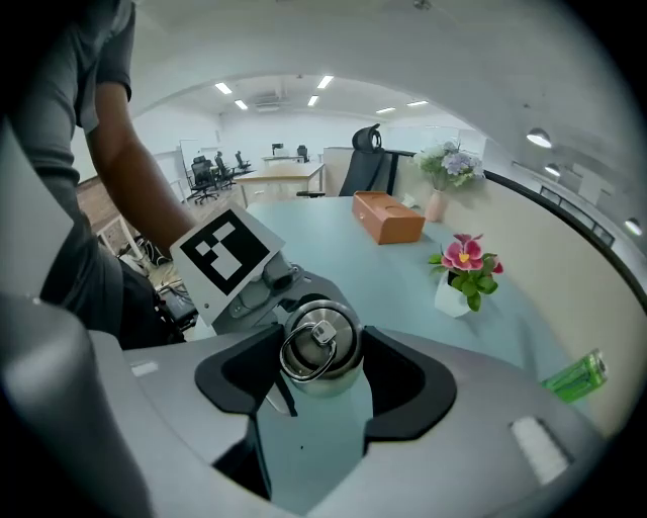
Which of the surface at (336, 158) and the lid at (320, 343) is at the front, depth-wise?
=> The lid at (320, 343) is closest.
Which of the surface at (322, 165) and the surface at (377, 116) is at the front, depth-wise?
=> The surface at (322, 165) is closest.
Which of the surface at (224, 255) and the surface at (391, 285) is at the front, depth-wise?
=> The surface at (224, 255) is closest.
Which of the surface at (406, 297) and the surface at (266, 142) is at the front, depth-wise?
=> The surface at (406, 297) is closest.
